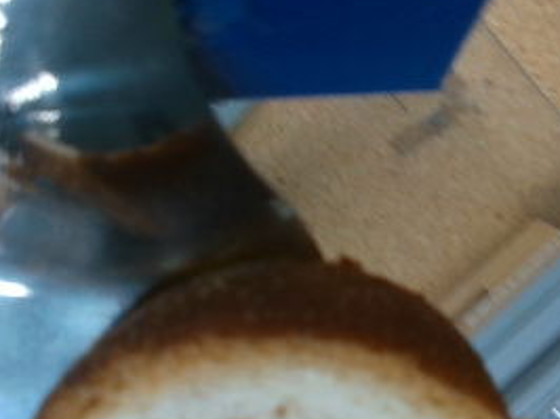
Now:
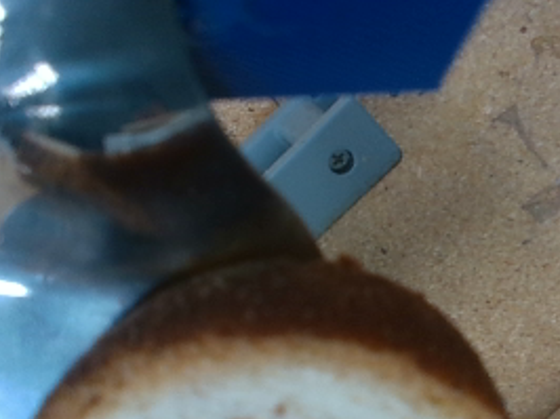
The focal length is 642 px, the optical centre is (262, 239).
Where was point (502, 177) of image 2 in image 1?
[373, 121]
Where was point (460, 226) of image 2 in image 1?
[341, 161]
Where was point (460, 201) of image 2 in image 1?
[340, 140]
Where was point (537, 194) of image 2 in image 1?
[402, 135]
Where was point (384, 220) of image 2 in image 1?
[280, 156]
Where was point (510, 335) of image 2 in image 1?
[387, 251]
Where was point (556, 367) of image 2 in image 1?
[426, 277]
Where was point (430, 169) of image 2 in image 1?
[315, 115]
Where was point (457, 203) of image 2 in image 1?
[339, 142]
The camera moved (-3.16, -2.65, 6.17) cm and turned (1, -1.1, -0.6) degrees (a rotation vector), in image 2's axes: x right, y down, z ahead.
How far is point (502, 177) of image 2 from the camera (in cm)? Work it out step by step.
Same point in image 1: (373, 121)
Lens distortion: small
Corrected for the turn = (373, 121) rotated by (-1, 1.1, 0.6) degrees = (387, 133)
Parallax in x = 387 − 502 = -115 px
Pixels from centre = 387 − 262 = 125 px
Depth = (focal length × move right − pixels from centre × move ahead) ÷ parallax = (642 × (-3.16) − 125 × 6.17) ÷ (-115) = (-2028.72 − 771.25) ÷ (-115) = -2799.97 ÷ (-115) = 24.3 cm
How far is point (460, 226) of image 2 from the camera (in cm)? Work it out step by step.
Same point in image 1: (341, 161)
Lens distortion: small
Corrected for the turn = (341, 161) rotated by (-1, 1.1, 0.6) degrees = (354, 173)
Parallax in x = 354 − 460 = -106 px
Pixels from centre = 354 − 262 = 92 px
Depth = (focal length × move right − pixels from centre × move ahead) ÷ parallax = (642 × (-3.16) − 92 × 6.17) ÷ (-106) = (-2028.72 − 567.64) ÷ (-106) = -2596.36 ÷ (-106) = 24.5 cm
